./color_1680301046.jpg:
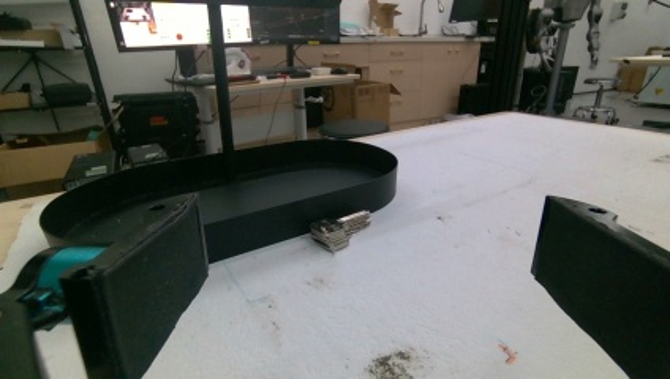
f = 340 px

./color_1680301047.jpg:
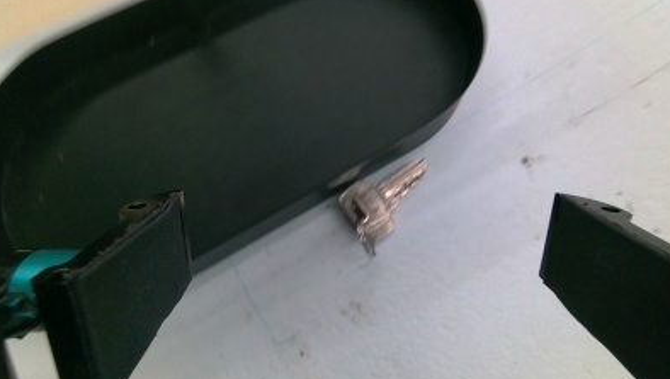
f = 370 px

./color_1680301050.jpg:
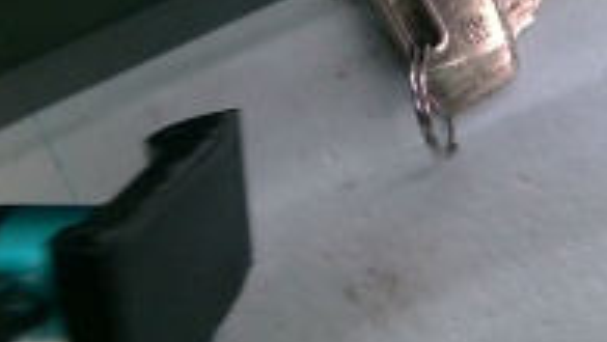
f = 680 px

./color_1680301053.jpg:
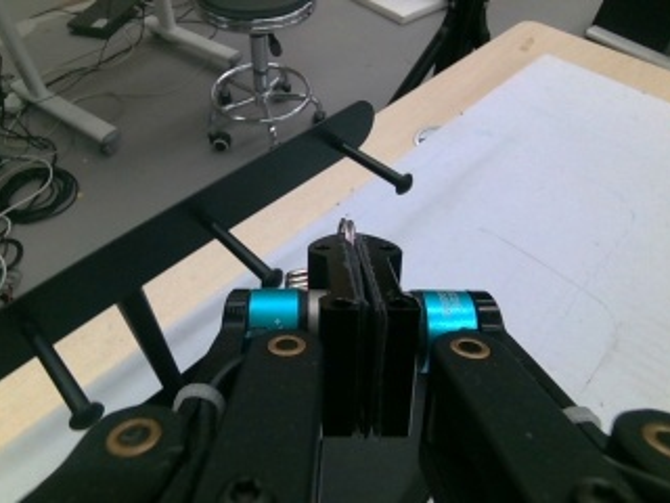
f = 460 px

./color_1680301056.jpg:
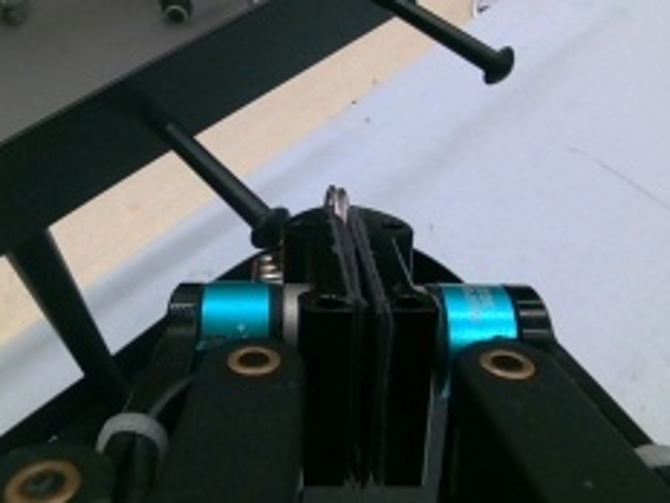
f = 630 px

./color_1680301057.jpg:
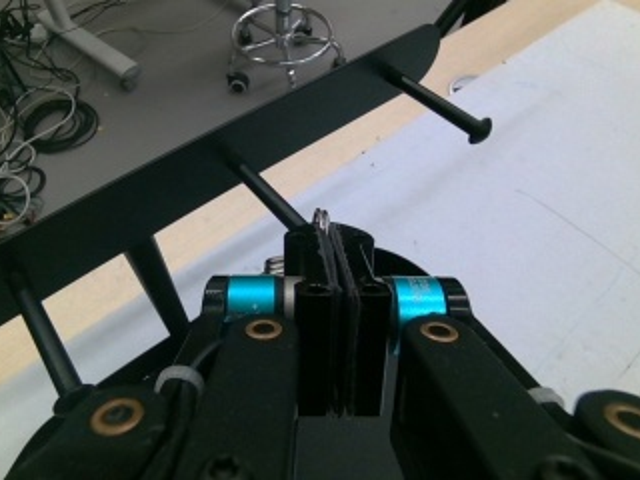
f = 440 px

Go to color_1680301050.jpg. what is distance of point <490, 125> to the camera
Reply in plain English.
Roughly 12 centimetres from the viewpoint.
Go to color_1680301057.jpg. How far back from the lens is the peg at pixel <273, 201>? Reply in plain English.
I'd say 10 centimetres.
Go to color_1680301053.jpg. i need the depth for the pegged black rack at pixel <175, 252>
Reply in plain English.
Looks like 16 centimetres.
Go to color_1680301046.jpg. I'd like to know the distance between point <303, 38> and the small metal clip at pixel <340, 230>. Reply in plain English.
Best guess: 195 centimetres.
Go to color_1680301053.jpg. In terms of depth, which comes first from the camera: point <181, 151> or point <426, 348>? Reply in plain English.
Point <426, 348>, it seems.
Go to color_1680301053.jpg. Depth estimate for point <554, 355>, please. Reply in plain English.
34 centimetres.
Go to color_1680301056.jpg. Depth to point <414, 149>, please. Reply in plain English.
Close to 37 centimetres.
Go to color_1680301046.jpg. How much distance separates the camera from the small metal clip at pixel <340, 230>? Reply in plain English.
The depth is 25 centimetres.
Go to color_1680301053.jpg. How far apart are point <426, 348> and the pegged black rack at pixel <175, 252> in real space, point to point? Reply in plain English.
~11 centimetres
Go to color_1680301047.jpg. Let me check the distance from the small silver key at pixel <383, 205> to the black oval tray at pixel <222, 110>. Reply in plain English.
About 11 centimetres.
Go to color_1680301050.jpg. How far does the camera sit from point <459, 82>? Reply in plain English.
Point <459, 82> sits about 12 centimetres away.
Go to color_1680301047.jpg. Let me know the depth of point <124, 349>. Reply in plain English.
Depth: 6 centimetres.
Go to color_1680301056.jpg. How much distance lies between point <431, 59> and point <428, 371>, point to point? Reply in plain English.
~36 centimetres
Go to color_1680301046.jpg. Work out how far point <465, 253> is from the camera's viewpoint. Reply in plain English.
About 24 centimetres from the camera.
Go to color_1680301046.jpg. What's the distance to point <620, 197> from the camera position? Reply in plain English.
About 33 centimetres from the camera.
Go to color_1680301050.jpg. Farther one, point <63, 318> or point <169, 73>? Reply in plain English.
It would be point <169, 73>.
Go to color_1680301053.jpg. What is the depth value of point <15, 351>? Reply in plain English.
Depth: 13 centimetres.
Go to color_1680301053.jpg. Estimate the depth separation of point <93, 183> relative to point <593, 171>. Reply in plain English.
86 centimetres behind.
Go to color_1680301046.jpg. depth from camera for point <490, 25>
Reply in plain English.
About 351 centimetres.
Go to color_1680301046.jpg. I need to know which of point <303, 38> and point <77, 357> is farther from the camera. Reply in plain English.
Point <303, 38> is the more distant one.
